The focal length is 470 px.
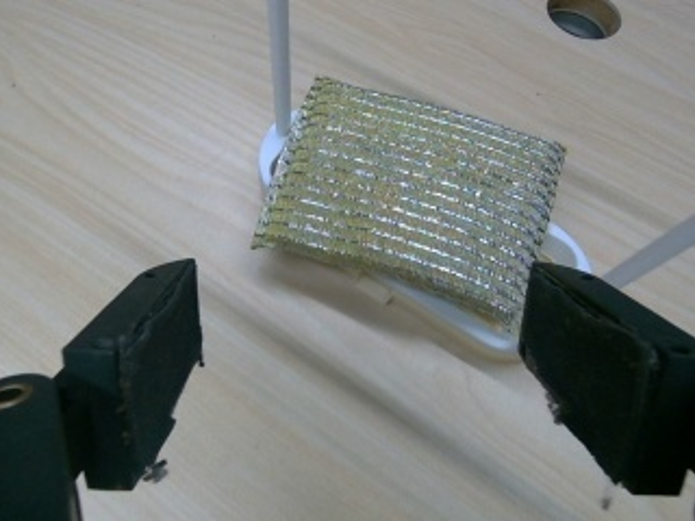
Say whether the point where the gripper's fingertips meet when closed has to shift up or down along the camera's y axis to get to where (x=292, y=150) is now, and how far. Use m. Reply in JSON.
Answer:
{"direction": "up", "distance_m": 0.057}

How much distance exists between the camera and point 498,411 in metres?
0.212

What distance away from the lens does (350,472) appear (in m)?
0.197

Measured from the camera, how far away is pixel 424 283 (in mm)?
201

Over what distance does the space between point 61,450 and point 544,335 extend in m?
0.080

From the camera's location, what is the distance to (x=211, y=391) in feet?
0.672

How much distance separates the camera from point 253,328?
21.8cm

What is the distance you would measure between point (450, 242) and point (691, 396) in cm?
13.5

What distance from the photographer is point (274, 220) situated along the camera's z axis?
20.9 centimetres

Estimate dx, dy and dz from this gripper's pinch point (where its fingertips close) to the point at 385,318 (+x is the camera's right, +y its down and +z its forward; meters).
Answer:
(0.016, 0.021, 0.113)

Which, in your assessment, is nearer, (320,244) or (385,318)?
(320,244)

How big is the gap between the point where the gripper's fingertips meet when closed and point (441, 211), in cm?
10.2

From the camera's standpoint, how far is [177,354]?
0.083 meters

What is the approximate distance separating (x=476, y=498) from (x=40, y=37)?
13.94 inches

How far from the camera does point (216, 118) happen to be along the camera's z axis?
26.8cm

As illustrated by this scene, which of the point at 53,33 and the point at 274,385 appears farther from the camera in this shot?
the point at 53,33

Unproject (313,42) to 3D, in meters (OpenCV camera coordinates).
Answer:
(-0.022, -0.140, 0.300)

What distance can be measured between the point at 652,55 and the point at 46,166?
0.378m

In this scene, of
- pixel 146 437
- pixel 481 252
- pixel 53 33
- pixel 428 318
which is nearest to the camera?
pixel 146 437

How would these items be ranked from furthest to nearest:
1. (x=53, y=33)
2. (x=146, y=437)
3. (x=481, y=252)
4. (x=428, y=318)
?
(x=53, y=33)
(x=428, y=318)
(x=481, y=252)
(x=146, y=437)

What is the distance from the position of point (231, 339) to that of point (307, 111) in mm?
113

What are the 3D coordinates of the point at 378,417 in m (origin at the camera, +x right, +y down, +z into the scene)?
(0.014, 0.069, 0.207)

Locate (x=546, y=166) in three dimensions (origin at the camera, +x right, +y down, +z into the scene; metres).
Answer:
(0.089, -0.043, 0.218)

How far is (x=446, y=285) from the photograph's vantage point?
196 mm

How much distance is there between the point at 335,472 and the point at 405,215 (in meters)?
0.111

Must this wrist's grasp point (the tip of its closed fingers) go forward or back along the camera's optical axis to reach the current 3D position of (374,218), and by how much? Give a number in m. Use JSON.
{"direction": "forward", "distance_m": 0.091}

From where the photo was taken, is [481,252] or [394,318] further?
[394,318]
